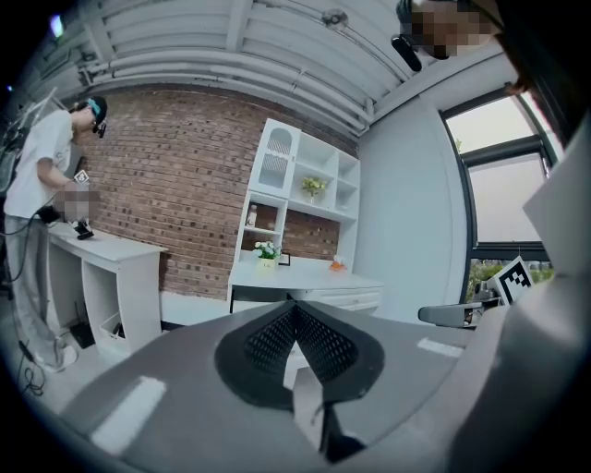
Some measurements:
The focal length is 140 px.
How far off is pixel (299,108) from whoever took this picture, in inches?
55.3 inches

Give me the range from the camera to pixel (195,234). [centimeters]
101.8 centimeters

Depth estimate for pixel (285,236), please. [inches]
51.9 inches

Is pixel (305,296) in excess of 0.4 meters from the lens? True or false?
true

